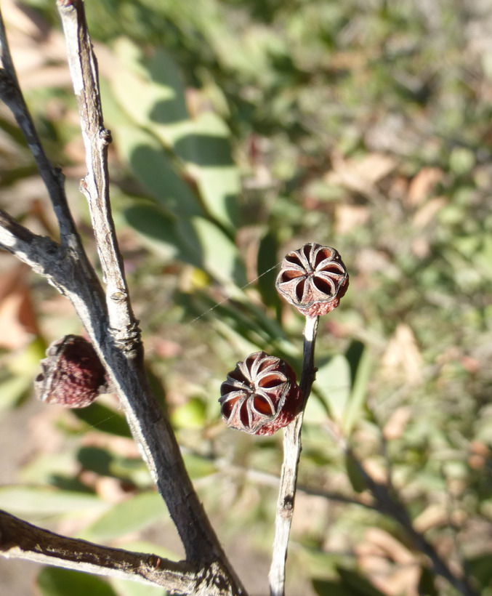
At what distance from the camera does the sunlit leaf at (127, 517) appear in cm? About 8.4 cm
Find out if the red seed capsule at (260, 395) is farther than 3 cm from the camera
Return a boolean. True
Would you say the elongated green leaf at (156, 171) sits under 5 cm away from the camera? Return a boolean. False
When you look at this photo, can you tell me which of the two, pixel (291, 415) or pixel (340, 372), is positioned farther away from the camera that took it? Pixel (340, 372)
